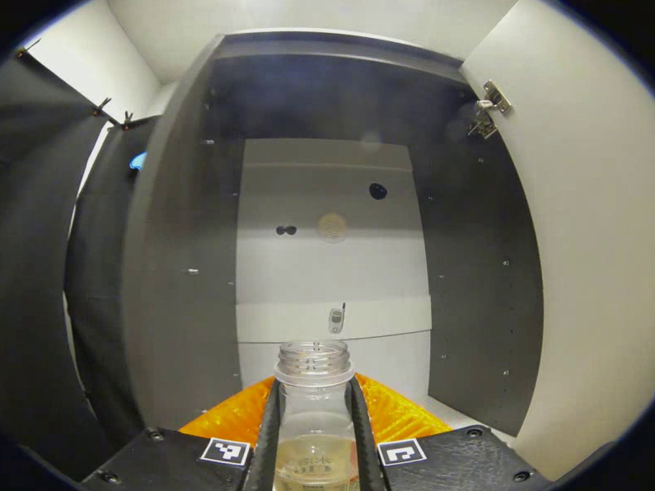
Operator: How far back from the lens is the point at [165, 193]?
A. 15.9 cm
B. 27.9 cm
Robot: A
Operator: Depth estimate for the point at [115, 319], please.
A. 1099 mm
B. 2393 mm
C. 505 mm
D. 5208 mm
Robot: C
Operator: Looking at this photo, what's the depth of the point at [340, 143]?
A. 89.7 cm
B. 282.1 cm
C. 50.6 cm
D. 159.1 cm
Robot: C
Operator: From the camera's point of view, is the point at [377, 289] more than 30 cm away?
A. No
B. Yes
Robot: B
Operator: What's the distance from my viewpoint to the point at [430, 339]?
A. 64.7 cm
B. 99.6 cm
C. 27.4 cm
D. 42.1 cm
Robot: D
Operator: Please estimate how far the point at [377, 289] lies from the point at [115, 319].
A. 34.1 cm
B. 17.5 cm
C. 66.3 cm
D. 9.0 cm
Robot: C
